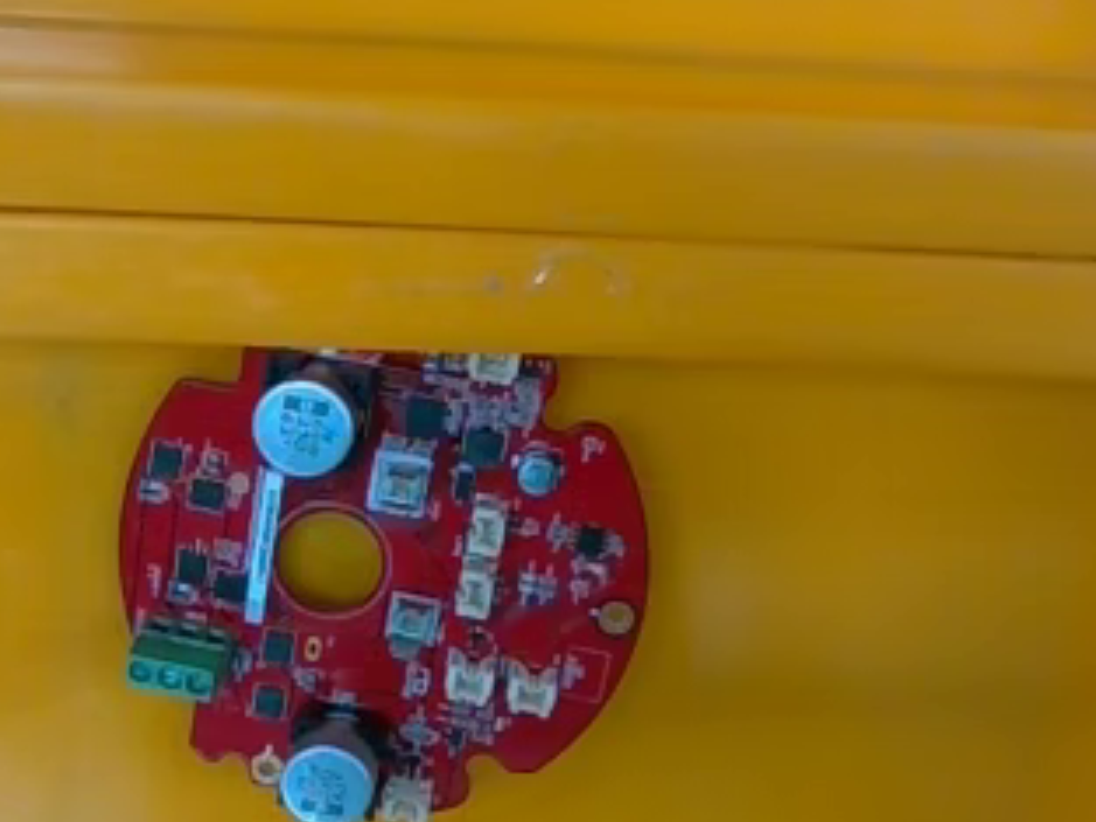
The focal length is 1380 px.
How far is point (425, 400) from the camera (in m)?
0.23
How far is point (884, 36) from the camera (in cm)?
22.2
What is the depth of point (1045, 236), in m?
0.17
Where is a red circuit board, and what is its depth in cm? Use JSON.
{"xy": [562, 599], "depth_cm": 23.7}
